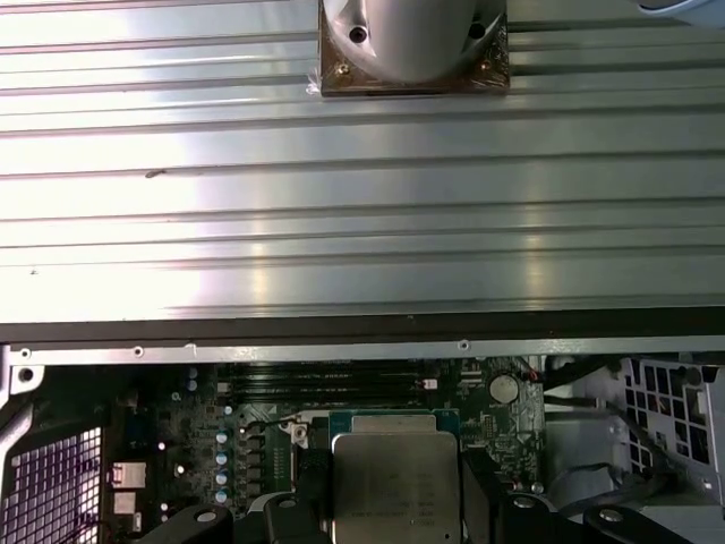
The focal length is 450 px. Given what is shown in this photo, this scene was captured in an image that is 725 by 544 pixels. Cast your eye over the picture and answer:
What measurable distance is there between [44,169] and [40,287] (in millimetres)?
103

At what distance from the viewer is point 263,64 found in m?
0.387

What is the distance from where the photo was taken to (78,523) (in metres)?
0.271

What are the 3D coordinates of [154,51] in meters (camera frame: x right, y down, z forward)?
(-0.183, -0.201, 0.393)

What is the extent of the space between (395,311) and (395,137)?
0.144 meters

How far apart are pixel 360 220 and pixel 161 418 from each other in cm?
21.5

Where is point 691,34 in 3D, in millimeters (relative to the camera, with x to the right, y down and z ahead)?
(279, -206, 374)

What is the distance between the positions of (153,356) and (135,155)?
261 mm

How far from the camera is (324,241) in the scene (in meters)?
0.368

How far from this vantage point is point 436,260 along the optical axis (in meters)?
0.363

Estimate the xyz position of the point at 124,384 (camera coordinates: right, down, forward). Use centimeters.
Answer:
(-15.6, 7.0, 29.3)

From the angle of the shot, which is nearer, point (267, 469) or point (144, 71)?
point (267, 469)

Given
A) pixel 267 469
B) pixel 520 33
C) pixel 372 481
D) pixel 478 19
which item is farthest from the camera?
pixel 520 33

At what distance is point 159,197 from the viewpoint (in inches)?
14.85

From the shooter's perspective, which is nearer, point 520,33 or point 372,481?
point 372,481

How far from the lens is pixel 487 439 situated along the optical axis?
323 millimetres

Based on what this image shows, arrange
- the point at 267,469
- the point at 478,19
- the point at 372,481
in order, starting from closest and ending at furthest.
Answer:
1. the point at 372,481
2. the point at 267,469
3. the point at 478,19

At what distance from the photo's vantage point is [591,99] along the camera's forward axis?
1.218 feet

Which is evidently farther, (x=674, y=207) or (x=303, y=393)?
(x=674, y=207)

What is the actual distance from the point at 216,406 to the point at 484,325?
0.741 ft

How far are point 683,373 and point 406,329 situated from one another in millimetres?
195

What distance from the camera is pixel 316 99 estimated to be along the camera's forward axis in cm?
38.1

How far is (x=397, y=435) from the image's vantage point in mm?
150
